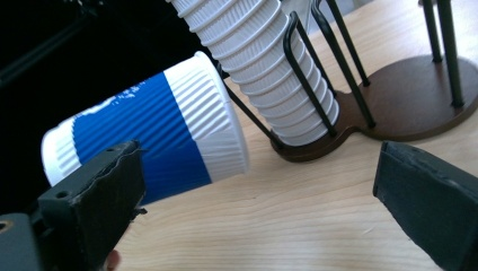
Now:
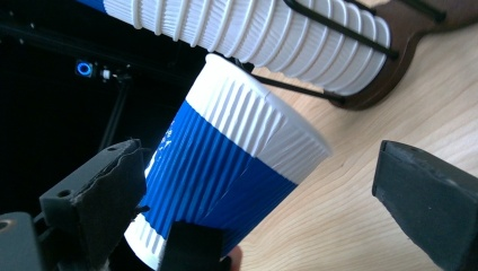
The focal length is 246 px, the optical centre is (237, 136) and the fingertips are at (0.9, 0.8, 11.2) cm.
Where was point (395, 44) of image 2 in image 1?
[337, 125]
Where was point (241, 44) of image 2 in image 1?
[232, 56]
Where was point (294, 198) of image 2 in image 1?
[200, 207]
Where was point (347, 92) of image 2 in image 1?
[287, 142]
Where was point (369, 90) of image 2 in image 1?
[303, 149]
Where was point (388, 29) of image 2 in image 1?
[338, 112]
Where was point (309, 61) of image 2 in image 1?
[274, 102]
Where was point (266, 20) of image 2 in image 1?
[262, 51]
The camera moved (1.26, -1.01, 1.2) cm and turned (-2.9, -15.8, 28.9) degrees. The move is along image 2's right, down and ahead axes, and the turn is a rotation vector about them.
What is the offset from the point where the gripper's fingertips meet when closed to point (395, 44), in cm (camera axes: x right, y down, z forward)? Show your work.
Match in image 1: (337, 125)
Lens distortion: small
Without the rotation = (337, 125) rotated by (2.9, 15.8, -28.9) degrees = (401, 36)
Shift in y = 36 - 44 = -8 px, too small to triangulate
Depth ≈ 21.0 cm
Right of the camera = (x - centre x) * depth / focal length = (395 - 237) * 21.0 / 246 = 13.5 cm
Down from the camera = (y - centre y) * depth / focal length = (44 - 136) * 21.0 / 246 = -7.9 cm
Offset = (right, down, depth) - fingertips = (13.5, -7.9, 21.0) - (0.9, 0.8, 11.2) = (12.6, -8.7, 9.8) cm
Would closing now pinch that exact spot? no
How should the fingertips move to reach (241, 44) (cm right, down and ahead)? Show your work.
Match in image 1: (232, 56)
Lens distortion: small
Without the rotation = (232, 56) rotated by (2.9, 15.8, -28.9) degrees = (256, 37)
Shift in x = 256 - 241 = 15 px
Pixels from centre = 256 - 237 = 19 px
Depth = (focal length * move right - pixels from centre * move ahead) / shift = (246 * 1.26 - 19 * 1.2) / 15 = (309.96 - 22.8) / 15 = 287.16 / 15 = 19.1 cm
Right of the camera = (x - centre x) * depth / focal length = (241 - 237) * 19.1 / 246 = 0.3 cm
Down from the camera = (y - centre y) * depth / focal length = (44 - 136) * 19.1 / 246 = -7.1 cm
Offset = (right, down, depth) - fingertips = (0.3, -7.1, 19.1) - (0.9, 0.8, 11.2) = (-0.6, -7.9, 7.9) cm
Would closing now pinch that exact spot? no
